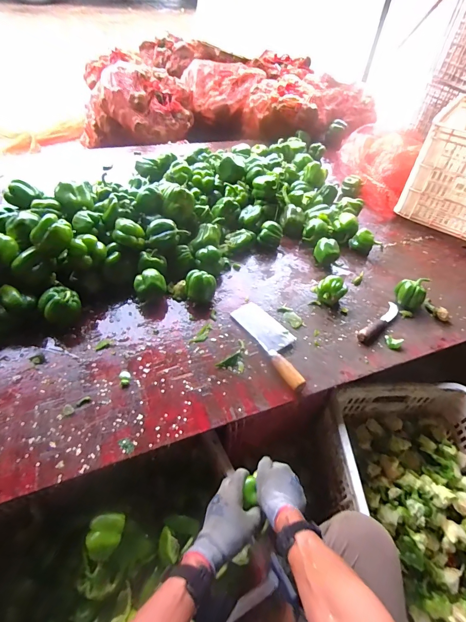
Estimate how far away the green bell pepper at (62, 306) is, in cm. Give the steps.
Opposite edges: (37, 306), (82, 306)
True size parallel to the image plane ≈ 10.0 cm
Size in pixels = 82 − 37 = 45 px
Focal length ≈ 340 px
Depth = focal length × true size / size in pixels = 340 × 10.0 / 45 = 75.6 cm
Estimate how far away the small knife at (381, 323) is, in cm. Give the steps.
Opposite edges: (359, 342), (397, 305)
True size parallel to the image plane ≈ 12.8 cm
Size in pixels = √((397 − 359)² + (342 − 305)²) = 53 px
Depth = focal length × true size / size in pixels = 340 × 12.8 / 53 = 82.1 cm
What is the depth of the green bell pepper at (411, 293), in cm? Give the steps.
Opposite edges: (394, 294), (426, 294)
True size parallel to the image plane ≈ 8.2 cm
Size in pixels = 426 − 394 = 32 px
Depth = focal length × true size / size in pixels = 340 × 8.2 / 32 = 87.1 cm
